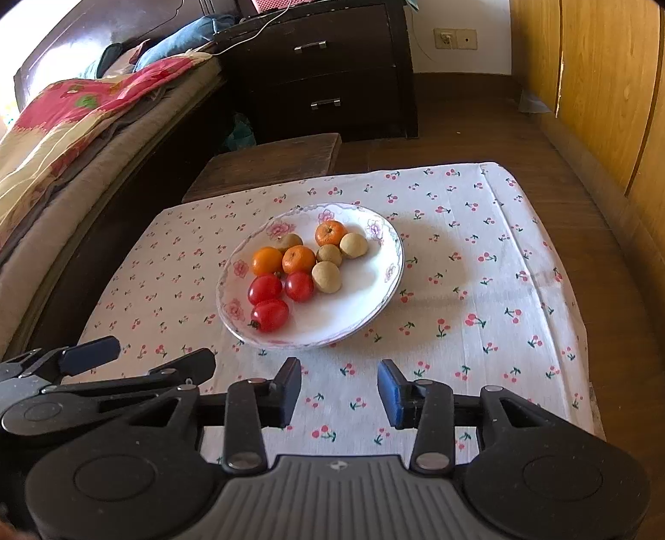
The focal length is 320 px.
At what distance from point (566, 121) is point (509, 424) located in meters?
1.047

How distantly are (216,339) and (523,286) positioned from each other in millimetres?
309

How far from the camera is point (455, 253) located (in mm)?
313

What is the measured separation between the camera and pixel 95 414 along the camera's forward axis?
8.5cm

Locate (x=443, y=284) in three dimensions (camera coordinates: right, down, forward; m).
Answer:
(0.106, 0.013, 0.292)

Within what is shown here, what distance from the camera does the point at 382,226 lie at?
32.0 cm

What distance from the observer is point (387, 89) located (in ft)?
2.832

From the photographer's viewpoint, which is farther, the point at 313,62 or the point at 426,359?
the point at 313,62

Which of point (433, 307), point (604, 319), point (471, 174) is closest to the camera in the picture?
point (433, 307)

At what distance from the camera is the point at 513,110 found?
104.2cm

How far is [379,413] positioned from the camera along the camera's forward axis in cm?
22.9

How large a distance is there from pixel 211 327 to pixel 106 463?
295mm

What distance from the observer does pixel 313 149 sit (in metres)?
0.536

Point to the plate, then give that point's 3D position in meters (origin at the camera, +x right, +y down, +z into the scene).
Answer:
(356,294), at (0.023, 0.023, 0.302)

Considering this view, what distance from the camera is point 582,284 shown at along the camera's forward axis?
20.71 inches

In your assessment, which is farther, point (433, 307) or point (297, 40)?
point (297, 40)

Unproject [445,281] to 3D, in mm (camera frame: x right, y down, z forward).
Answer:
(108, 10, 294)

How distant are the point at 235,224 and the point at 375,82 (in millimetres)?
697
